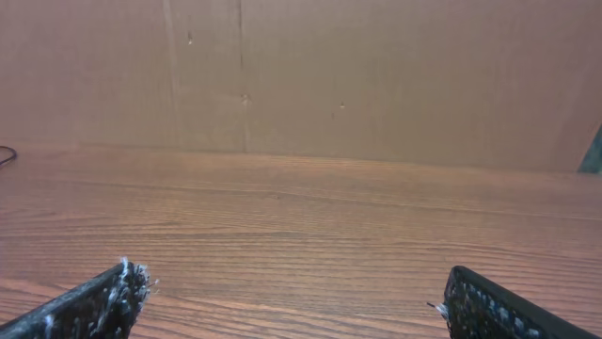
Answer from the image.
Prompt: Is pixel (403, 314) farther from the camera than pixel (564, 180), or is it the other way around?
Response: Pixel (564, 180)

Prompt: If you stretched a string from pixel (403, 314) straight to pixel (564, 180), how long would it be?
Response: 19.4 inches

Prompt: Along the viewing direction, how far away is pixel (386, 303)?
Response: 12.1 inches

